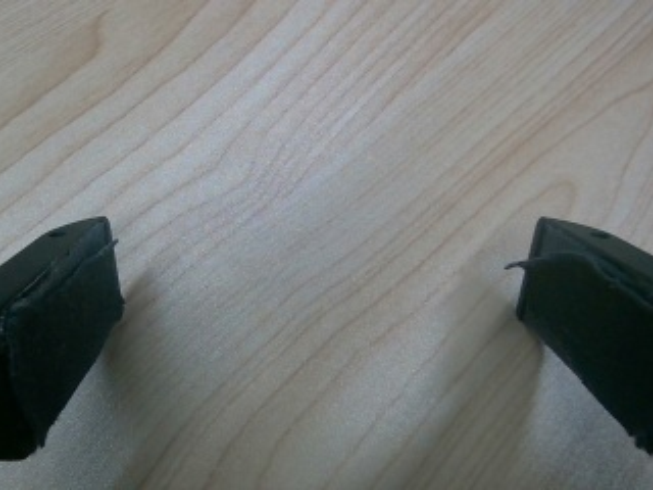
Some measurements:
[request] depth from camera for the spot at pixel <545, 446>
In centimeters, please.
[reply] I'd say 9.2 centimeters.
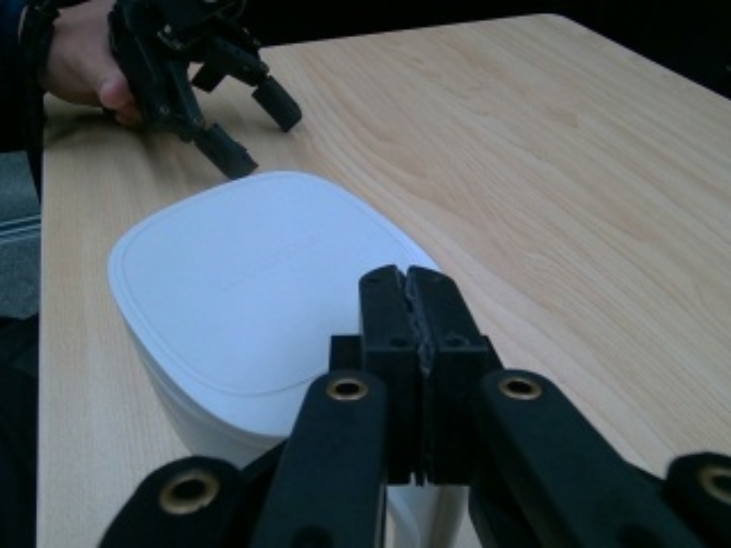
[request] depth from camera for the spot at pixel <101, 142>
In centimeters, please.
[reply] I'd say 38.0 centimeters.
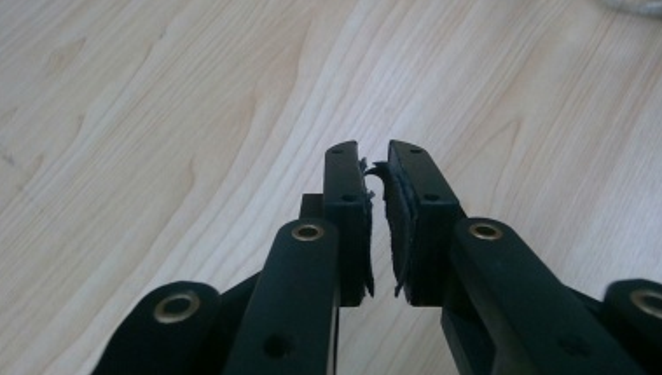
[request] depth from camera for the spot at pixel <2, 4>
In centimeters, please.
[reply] I'd say 32.3 centimeters.
